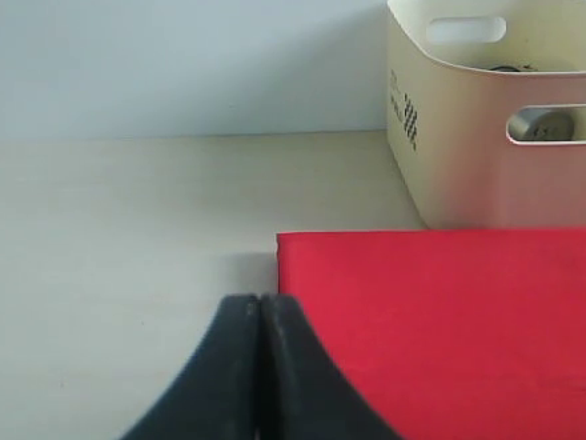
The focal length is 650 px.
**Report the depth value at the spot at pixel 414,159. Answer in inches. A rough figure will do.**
19 in

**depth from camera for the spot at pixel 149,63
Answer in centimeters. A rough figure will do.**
60 cm

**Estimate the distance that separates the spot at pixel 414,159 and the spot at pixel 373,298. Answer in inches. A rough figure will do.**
5 in

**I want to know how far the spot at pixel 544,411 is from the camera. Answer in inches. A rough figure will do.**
13 in

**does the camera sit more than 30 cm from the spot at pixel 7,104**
yes

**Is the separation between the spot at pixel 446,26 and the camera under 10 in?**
no

